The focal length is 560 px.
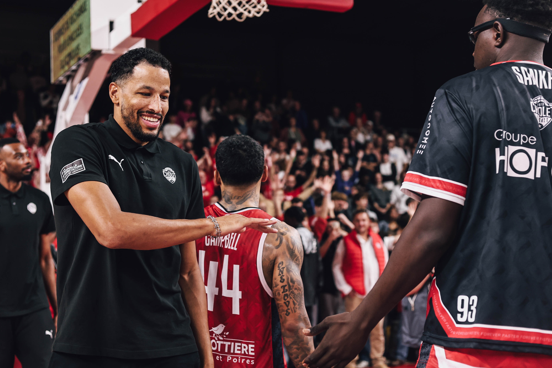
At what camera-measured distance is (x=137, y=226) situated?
2137mm

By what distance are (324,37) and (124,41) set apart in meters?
13.2

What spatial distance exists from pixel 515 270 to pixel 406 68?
19436mm

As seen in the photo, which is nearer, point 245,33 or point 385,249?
point 385,249

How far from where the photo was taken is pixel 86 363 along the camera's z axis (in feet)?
7.06

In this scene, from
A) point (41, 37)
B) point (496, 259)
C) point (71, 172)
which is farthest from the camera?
point (41, 37)

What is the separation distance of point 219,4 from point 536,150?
4.70 m

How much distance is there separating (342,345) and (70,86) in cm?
753

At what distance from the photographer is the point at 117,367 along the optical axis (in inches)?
85.5

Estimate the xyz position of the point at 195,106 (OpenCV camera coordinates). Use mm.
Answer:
(-2253, -2180, 15629)

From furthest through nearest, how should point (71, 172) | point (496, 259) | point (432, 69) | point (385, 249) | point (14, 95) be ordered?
1. point (432, 69)
2. point (14, 95)
3. point (385, 249)
4. point (71, 172)
5. point (496, 259)

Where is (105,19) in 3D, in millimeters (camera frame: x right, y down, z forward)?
(-2202, -2126, 7168)

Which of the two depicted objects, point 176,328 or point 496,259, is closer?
point 496,259

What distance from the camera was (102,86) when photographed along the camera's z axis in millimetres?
13516

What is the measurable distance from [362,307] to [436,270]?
26cm

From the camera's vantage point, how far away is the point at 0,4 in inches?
614

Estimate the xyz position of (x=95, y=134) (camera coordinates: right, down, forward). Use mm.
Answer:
(-767, -211, 2372)

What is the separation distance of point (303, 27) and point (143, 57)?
16437mm

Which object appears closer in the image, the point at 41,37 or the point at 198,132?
the point at 198,132

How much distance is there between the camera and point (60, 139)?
229cm

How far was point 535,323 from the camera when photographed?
160 cm

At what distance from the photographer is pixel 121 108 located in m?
2.48

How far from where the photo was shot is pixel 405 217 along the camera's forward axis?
29.2ft
